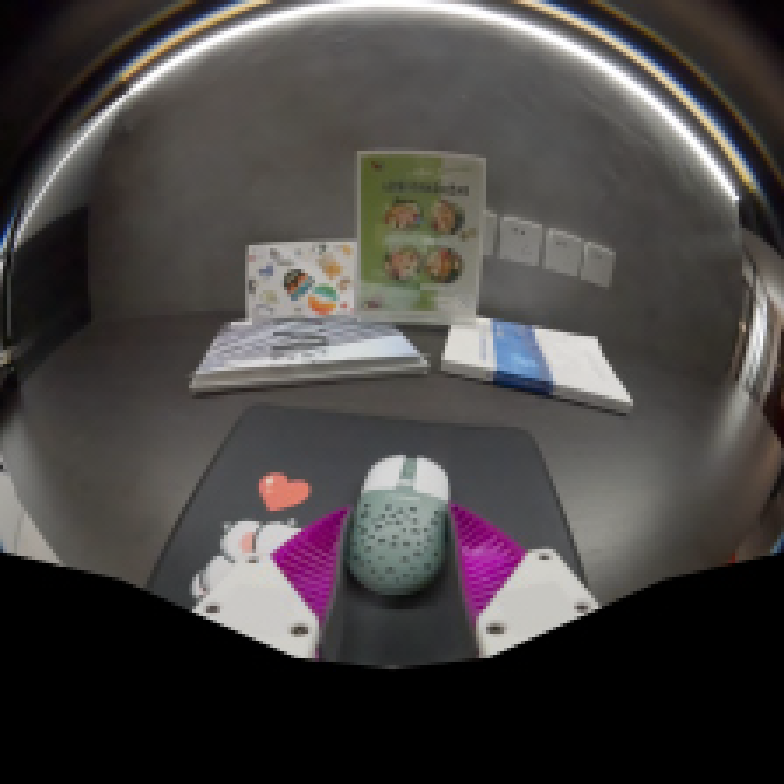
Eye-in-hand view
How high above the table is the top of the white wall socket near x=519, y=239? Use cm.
22.8 cm

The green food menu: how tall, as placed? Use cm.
30.5 cm

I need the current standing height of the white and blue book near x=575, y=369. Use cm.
3.3 cm

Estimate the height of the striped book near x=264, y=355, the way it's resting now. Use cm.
1.8 cm

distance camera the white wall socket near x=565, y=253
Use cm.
51.1 cm

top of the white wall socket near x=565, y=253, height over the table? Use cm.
22.7 cm

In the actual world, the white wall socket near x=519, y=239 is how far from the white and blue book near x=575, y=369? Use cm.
28.0 cm

